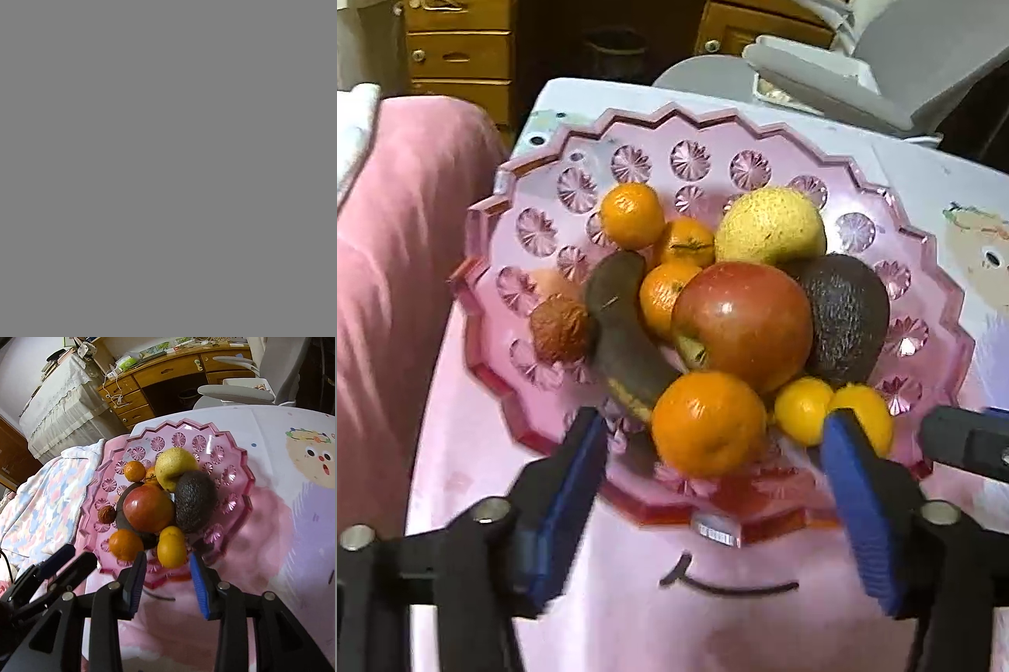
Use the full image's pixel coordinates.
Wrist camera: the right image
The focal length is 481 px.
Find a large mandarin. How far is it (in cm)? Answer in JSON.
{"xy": [709, 422], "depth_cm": 17.5}
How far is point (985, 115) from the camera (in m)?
0.862
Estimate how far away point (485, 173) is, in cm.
62.0
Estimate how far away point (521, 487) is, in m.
0.086
